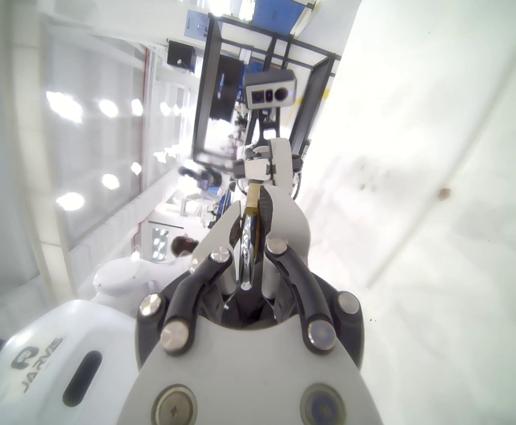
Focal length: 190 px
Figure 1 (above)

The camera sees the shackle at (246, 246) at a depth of 0.110 metres.
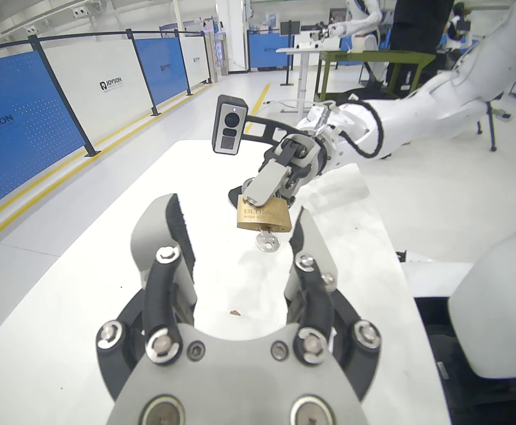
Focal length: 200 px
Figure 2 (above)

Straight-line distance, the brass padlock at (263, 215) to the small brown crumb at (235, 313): 0.173 metres.
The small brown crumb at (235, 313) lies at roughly 0.262 metres from the camera.
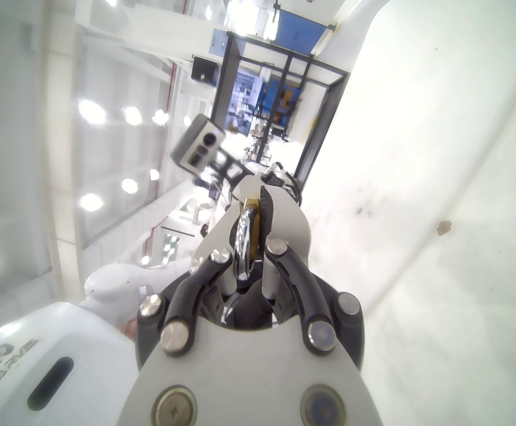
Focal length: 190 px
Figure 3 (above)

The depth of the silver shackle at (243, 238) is 0.104 metres.
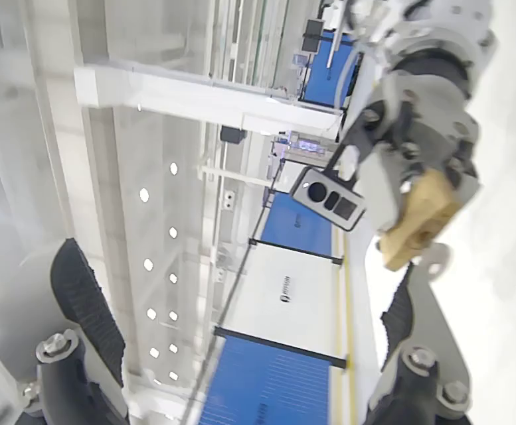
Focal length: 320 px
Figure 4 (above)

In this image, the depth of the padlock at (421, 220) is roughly 0.145 metres.
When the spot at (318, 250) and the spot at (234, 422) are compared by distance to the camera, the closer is the spot at (234, 422).
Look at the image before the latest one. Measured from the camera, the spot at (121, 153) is 3.927 metres away.
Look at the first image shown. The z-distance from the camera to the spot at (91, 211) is 3.813 metres.
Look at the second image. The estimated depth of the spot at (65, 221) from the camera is 1.335 metres.
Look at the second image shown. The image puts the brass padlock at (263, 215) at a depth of 0.160 metres.
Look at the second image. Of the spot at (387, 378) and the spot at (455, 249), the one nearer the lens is the spot at (387, 378).
